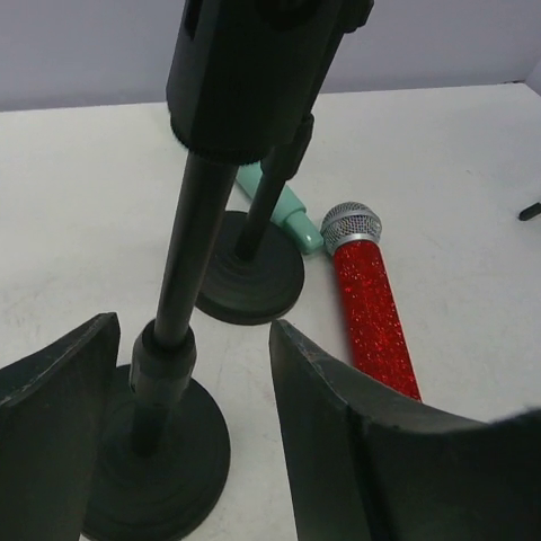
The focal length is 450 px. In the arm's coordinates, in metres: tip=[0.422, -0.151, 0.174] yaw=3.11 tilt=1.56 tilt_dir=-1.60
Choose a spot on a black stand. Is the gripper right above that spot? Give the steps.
Black stand: pixel (173, 282)
Spot straight below the gripper: (191, 326)
Offset right in the picture ≈ -0.009 m
Offset up in the picture ≈ -0.004 m
Picture right, in the arm's axes = (cos(yaw), sin(yaw)) = (cos(3.11), sin(3.11)) = (-1.000, 0.032)
Picture up, in the arm's axes = (-sin(yaw), cos(yaw)) = (-0.032, -1.000)
Move = offset right × picture right + offset up × picture up = -0.009 × (-1.000, 0.032) + (-0.004) × (-0.032, -1.000) = (0.009, 0.004) m
Goal = tip + move = (0.422, -0.151) + (0.009, 0.004) = (0.431, -0.147) m
Length of the move = √(0.009² + 0.004²) = 0.010 m
Lined up (within 0.02 m)? 0.010 < 0.02, so yes
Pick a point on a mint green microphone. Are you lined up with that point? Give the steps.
Mint green microphone: pixel (296, 222)
Spot straight below the gripper: (191, 326)
Offset right in the picture ≈ 0.105 m
Offset up in the picture ≈ 0.198 m
Picture right, in the arm's axes = (cos(yaw), sin(yaw)) = (cos(3.11), sin(3.11)) = (-1.000, 0.032)
Picture up, in the arm's axes = (-sin(yaw), cos(yaw)) = (-0.032, -1.000)
Move = offset right × picture right + offset up × picture up = 0.105 × (-1.000, 0.032) + 0.198 × (-0.032, -1.000) = (-0.111, -0.195) m
Goal = tip + move = (0.422, -0.151) + (-0.111, -0.195) = (0.311, -0.346) m
Length of the move = √((-0.111)² + (-0.195)²) = 0.224 m
Lined up (within 0.02 m)? 0.224 ≥ 0.02, so no
